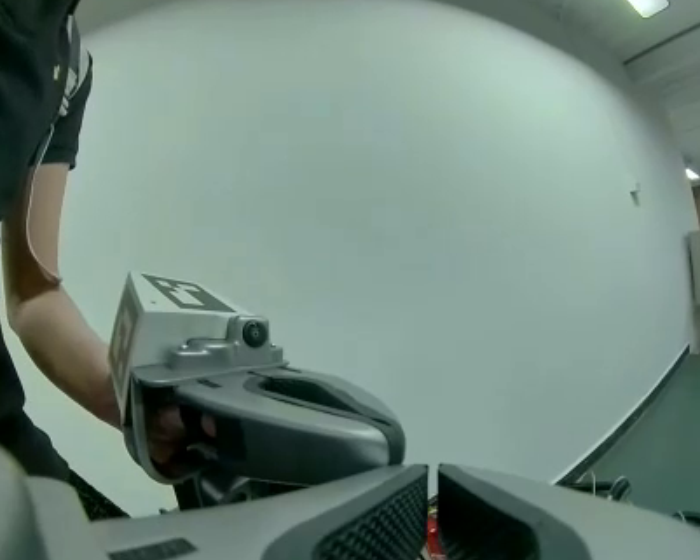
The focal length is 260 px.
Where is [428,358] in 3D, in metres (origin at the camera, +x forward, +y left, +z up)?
(0.640, -0.200, -0.204)

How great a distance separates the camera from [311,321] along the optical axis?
0.618 meters

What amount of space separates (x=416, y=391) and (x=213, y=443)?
2.017 feet

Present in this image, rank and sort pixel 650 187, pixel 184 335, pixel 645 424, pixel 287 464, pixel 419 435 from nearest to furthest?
pixel 287 464, pixel 184 335, pixel 419 435, pixel 645 424, pixel 650 187

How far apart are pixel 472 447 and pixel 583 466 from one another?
706 millimetres

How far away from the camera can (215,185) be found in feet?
2.084

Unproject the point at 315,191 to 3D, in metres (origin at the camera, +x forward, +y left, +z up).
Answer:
(0.664, 0.089, 0.217)

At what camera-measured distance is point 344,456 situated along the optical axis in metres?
0.080

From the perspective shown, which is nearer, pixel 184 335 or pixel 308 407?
pixel 308 407

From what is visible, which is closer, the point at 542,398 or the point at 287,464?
the point at 287,464

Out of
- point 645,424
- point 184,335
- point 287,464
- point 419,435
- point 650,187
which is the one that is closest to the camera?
point 287,464

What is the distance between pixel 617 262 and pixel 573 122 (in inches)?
27.75

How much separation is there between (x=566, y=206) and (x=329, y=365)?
102.8 centimetres

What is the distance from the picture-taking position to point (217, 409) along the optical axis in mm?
96

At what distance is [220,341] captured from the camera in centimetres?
15.8

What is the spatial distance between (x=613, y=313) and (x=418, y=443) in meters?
1.056

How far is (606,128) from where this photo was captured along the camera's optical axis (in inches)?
37.72

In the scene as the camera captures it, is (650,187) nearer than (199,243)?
No

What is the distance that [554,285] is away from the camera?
0.736 m

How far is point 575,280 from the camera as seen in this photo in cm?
75.8

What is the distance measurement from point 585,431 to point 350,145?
54.39 inches

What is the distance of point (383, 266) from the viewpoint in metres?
0.660

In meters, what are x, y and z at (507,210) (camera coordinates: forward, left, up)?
(0.743, -0.483, 0.245)
